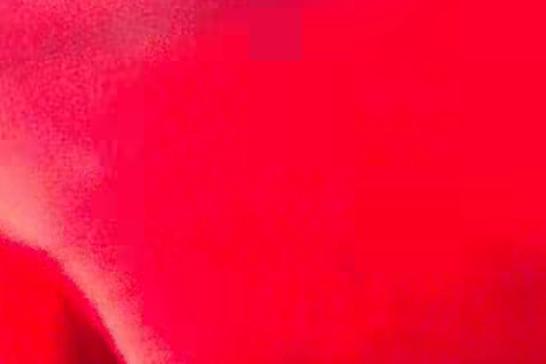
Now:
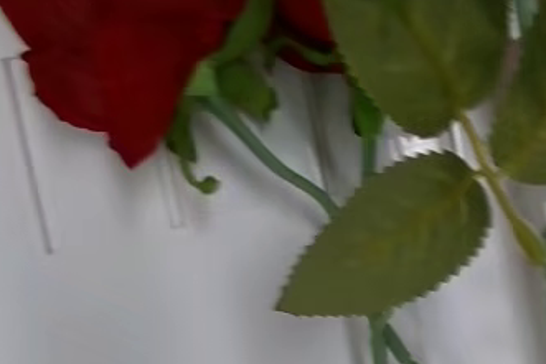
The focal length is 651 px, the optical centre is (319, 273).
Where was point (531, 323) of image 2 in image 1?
out of view
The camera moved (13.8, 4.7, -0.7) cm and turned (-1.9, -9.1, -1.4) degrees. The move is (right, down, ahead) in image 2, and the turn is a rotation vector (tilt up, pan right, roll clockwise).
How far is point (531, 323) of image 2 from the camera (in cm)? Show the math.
Same point in image 1: out of view, so can't triangulate
Depth by eye ~ 25.4 cm
